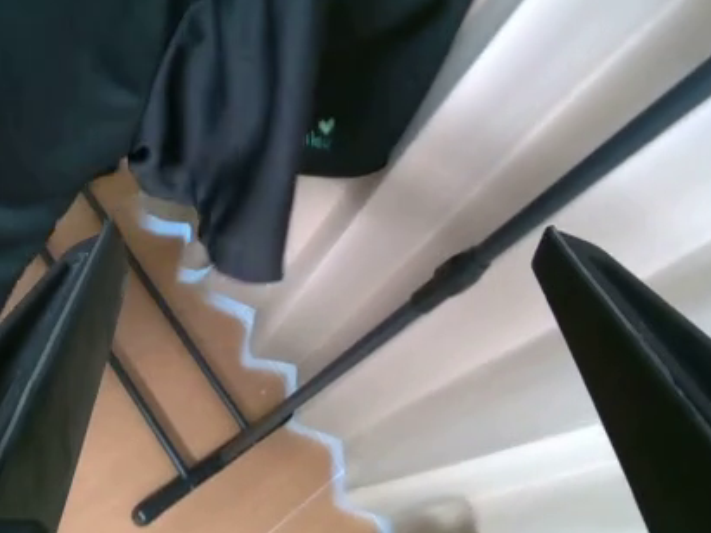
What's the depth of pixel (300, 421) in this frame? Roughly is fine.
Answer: 1.27 m
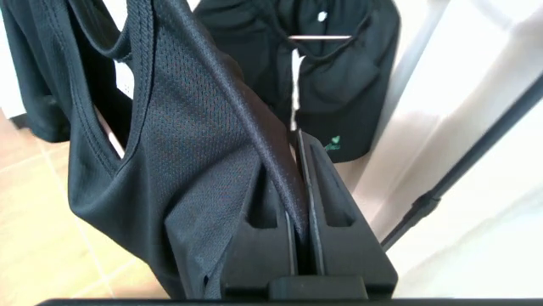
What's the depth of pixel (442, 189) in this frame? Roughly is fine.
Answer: 0.45 m
